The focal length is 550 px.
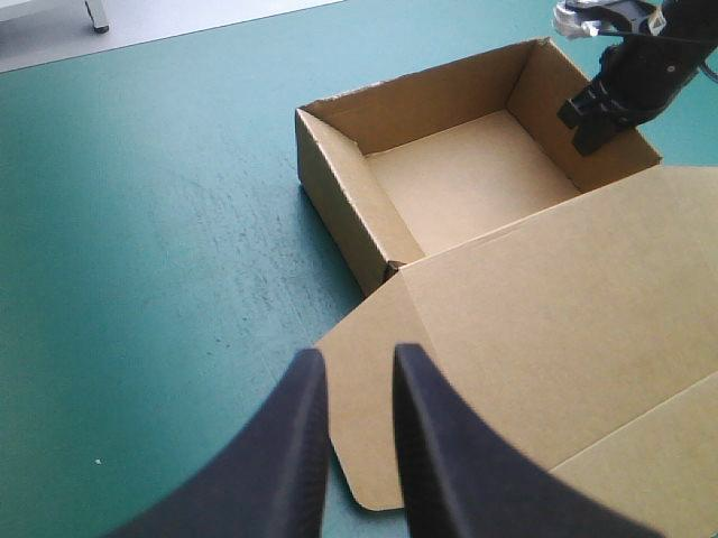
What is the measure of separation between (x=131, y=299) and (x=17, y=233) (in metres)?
0.14

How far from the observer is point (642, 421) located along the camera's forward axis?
385 mm

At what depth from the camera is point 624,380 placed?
1.293ft

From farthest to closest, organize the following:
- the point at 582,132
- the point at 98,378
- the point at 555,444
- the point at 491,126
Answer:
the point at 491,126 > the point at 582,132 > the point at 98,378 > the point at 555,444

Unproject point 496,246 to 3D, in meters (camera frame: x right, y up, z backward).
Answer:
(0.109, -0.003, -0.425)

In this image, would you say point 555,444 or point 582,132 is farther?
point 582,132

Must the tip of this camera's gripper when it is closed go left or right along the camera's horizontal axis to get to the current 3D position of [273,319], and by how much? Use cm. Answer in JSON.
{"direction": "left", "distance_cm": 7.5}

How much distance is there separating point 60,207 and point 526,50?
511 millimetres

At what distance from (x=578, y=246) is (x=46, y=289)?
46.1 centimetres

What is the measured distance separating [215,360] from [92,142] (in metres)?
0.30

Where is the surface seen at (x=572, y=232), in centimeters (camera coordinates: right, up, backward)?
(17.1, 0.7, -43.8)

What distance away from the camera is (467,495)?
6.5cm

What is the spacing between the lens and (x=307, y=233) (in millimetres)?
559

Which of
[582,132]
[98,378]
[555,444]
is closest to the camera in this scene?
[555,444]

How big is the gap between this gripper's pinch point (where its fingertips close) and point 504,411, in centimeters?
28.5

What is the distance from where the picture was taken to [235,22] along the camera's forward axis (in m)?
0.74

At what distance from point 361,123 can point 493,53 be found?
6.09 inches

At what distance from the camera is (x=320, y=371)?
104 mm

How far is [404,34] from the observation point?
2.448 feet

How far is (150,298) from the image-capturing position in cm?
50.9

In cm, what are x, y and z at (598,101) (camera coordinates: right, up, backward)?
(22.1, 12.7, -50.7)

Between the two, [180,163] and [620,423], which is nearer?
[620,423]

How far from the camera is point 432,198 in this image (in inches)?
23.33

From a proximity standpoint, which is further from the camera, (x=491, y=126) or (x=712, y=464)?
(x=491, y=126)

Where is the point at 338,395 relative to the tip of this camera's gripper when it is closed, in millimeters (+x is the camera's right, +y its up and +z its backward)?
(-14, -89, -316)

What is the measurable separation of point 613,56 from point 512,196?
0.565 ft

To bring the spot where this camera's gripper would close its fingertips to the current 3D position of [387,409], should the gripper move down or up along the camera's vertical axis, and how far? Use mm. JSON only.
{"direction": "down", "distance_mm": 93}
